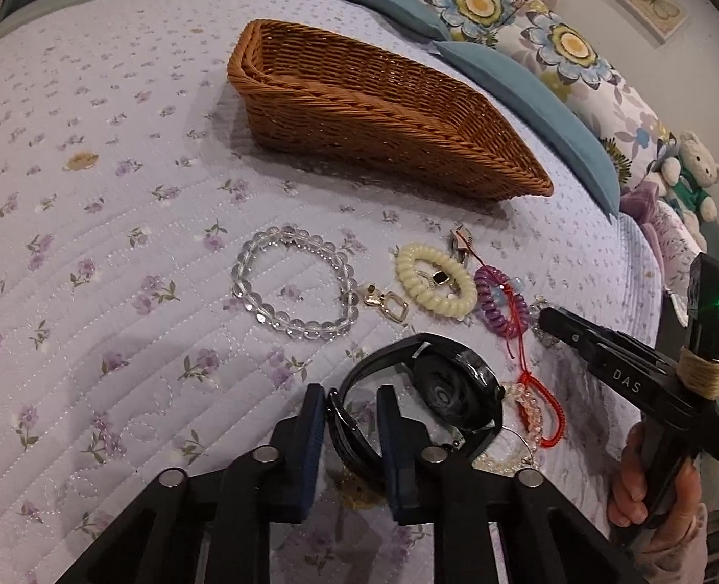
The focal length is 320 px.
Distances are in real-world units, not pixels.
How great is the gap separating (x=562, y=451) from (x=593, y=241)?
18.92 inches

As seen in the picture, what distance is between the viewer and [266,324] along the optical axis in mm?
129

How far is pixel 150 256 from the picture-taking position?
11.7 centimetres

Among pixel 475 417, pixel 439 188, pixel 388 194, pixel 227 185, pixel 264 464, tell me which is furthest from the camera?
pixel 439 188

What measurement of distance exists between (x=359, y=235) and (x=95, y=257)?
0.14m

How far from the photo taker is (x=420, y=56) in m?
0.58

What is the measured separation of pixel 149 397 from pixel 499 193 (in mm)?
294

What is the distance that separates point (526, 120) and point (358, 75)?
57.2 centimetres

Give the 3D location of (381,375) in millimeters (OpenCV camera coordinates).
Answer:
(10, 38, 139)

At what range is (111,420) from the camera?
7.8 centimetres

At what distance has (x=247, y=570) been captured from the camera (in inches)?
1.49

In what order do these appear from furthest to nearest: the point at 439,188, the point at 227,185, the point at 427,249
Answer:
1. the point at 439,188
2. the point at 427,249
3. the point at 227,185

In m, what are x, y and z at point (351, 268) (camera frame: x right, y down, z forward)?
(-0.004, -0.012, 0.166)

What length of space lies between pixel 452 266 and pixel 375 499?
14.6 cm

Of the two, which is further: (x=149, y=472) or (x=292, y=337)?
(x=292, y=337)

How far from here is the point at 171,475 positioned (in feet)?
0.20

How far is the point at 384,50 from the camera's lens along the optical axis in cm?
26.4

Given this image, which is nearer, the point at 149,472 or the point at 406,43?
the point at 149,472

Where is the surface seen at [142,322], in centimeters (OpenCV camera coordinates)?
(-8.5, 1.1, 10.2)

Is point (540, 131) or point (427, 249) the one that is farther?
point (540, 131)

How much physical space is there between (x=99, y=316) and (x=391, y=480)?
120mm

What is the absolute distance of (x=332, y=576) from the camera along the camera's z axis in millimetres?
80

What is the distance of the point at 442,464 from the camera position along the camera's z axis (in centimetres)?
7.0
